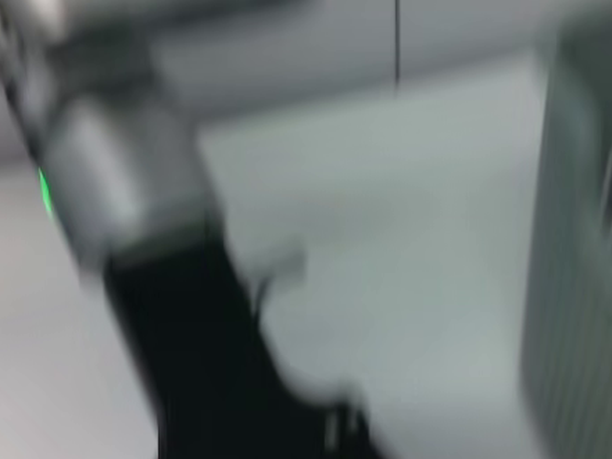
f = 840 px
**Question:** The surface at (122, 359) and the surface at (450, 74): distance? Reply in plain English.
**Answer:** approx 37.0 centimetres

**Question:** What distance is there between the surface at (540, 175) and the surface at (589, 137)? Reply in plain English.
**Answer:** It's about 6.1 centimetres.

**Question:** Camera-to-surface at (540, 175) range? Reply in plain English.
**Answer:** The depth is 36.5 centimetres.

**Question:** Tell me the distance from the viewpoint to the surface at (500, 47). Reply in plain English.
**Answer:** The camera is 70.7 centimetres from the surface at (500, 47).

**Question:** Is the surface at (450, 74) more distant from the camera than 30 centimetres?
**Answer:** yes

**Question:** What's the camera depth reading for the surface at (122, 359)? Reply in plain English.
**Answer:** 50.0 centimetres or so.

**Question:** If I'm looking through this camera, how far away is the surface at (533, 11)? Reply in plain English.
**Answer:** Somewhere near 69.3 centimetres.

